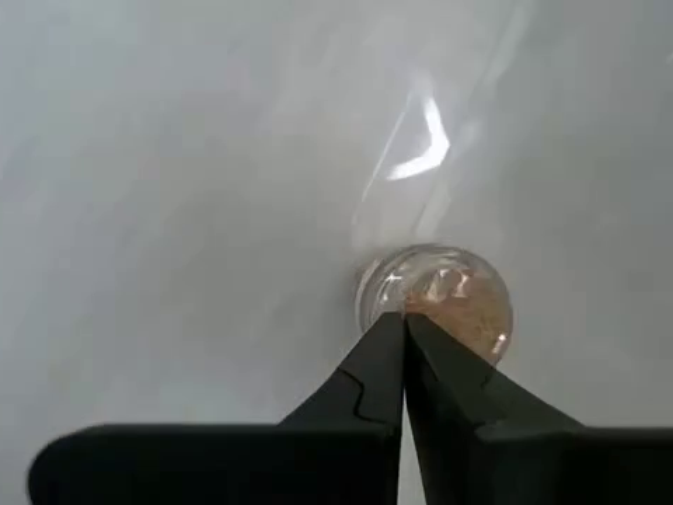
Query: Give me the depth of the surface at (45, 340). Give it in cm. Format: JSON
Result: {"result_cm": 16.1}
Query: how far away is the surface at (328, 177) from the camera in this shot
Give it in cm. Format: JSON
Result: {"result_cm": 16.5}
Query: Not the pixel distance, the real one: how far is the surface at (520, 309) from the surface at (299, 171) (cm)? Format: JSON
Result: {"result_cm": 9.8}
